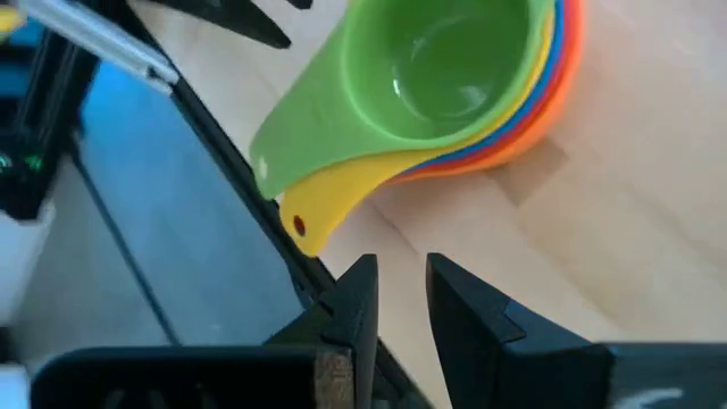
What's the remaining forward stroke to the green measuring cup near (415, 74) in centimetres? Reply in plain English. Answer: 5.8 cm or so.
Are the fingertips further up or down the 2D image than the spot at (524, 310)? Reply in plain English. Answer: The fingertips are further up in the 2D image.
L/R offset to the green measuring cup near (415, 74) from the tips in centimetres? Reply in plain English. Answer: My estimate is 0.7 cm to the right.
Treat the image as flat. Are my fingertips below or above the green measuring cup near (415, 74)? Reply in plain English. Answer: The fingertips appear below the green measuring cup near (415, 74) in the image.
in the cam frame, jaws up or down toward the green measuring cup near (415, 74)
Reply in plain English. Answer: Direction: up.
